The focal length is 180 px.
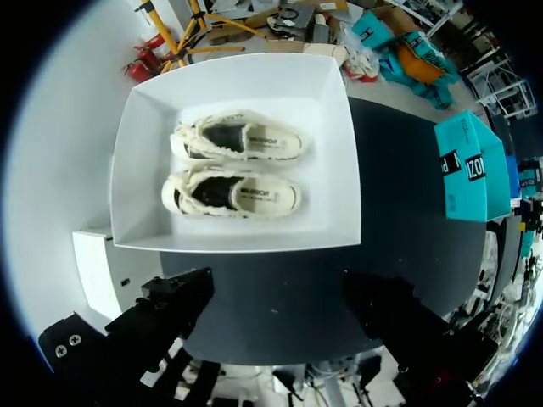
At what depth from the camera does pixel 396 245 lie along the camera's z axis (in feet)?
1.149

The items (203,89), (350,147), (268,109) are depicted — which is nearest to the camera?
(350,147)

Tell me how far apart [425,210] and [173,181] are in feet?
1.894

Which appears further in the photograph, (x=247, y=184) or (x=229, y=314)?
(x=229, y=314)

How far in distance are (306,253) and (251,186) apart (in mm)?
170

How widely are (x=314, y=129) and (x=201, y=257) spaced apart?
0.354m

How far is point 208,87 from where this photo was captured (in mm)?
271

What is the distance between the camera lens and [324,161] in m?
0.338

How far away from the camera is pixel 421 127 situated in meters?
0.347

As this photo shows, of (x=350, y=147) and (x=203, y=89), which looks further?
(x=203, y=89)

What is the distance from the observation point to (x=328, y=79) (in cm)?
25.2

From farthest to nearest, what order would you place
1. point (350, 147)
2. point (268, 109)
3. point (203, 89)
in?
1. point (268, 109)
2. point (203, 89)
3. point (350, 147)

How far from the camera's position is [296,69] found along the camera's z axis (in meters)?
0.238

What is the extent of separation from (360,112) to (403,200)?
23.2 centimetres

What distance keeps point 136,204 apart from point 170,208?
72 mm

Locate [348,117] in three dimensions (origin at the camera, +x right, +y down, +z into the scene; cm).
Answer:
(10.0, -12.7, 21.3)

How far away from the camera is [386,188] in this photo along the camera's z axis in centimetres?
34.9

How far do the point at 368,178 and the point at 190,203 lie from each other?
354 mm

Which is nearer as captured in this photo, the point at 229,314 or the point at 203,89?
the point at 203,89

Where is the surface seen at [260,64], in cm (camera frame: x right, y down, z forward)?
(-2.7, -23.8, 22.3)

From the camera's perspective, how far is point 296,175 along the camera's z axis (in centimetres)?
34.0

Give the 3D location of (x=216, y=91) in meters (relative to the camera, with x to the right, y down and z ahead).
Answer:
(-0.121, -0.236, 0.292)

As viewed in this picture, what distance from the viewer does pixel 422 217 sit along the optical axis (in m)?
0.351
